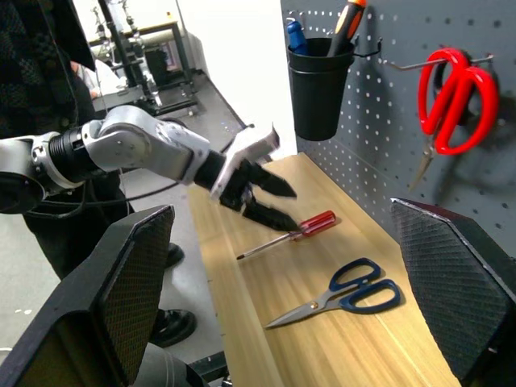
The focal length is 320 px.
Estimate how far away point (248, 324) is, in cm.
41.9
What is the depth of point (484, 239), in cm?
6.9
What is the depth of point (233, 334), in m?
0.414
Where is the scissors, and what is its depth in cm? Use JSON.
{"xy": [438, 125], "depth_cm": 28.5}
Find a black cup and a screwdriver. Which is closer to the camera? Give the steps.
Black cup: at (318, 76), depth ≈ 38.4 cm
Screwdriver: at (325, 221), depth ≈ 53.4 cm
Compare the depths: 38.4 < 53.4
Closer: black cup
